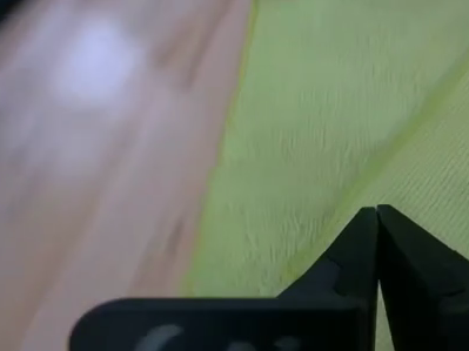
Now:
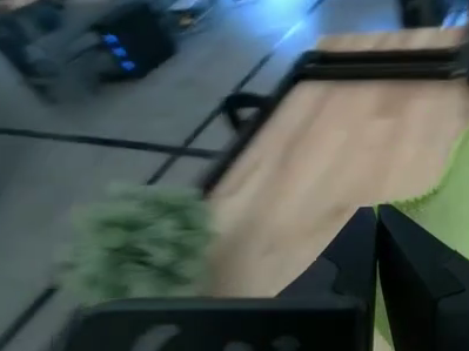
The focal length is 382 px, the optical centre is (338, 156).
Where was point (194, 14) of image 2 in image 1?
out of view
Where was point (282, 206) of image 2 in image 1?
[60, 76]
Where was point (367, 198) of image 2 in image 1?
[204, 30]
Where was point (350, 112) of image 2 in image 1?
out of view
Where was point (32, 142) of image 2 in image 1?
out of view
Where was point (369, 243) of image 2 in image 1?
on the gripper
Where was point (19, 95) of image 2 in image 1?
out of view
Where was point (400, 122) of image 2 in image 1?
out of view
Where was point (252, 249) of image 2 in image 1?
out of view
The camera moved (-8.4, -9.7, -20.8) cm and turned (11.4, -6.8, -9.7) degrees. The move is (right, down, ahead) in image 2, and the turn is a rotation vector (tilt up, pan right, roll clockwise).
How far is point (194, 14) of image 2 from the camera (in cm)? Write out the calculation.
In image 1: out of view, so can't triangulate
Estimated depth ≈ 376.2 cm
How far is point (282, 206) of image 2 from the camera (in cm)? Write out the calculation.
In image 1: (60, 76)
Lens distortion: small
Without the rotation = (60, 76) rotated by (-11.4, 6.8, 9.7) degrees = (140, 118)
Parallax in x = 140 - 282 = -142 px
Pixels from centre = 140 - 338 = -198 px
Depth = (focal length × move right - pixels from centre × move ahead) / parallax = (382 × (-8.4) - (-198) × (-20.8)) / (-142) = (-3208.8 - 4118.4) / (-142) = -7327.2 / (-142) = 51.6 cm
